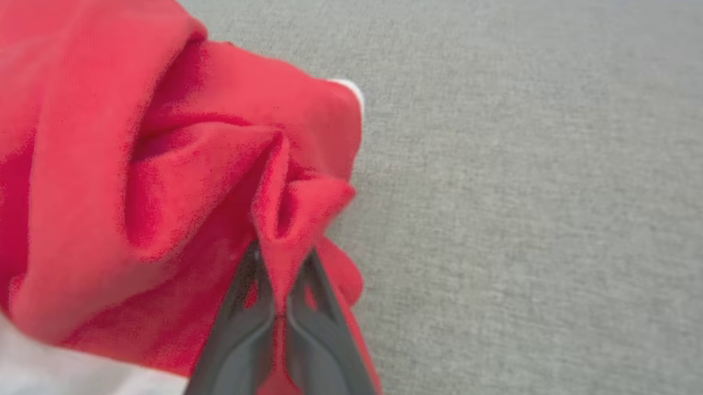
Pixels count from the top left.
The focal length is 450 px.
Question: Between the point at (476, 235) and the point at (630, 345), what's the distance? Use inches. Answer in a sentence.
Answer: In the real scene, the point at (476, 235) and the point at (630, 345) are separated by 2.2 inches, point to point.

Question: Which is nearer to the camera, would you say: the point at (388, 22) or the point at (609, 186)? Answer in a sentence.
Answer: For the point at (388, 22) versus the point at (609, 186), closer to the camera is the point at (609, 186).

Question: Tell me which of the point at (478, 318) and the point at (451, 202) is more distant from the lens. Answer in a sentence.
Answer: Out of the point at (478, 318) and the point at (451, 202), the one further from the camera is the point at (451, 202).

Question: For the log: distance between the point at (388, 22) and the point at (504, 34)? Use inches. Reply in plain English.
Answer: Straight-line distance, the point at (388, 22) to the point at (504, 34): 2.5 inches.

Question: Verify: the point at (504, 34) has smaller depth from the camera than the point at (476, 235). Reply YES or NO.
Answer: NO

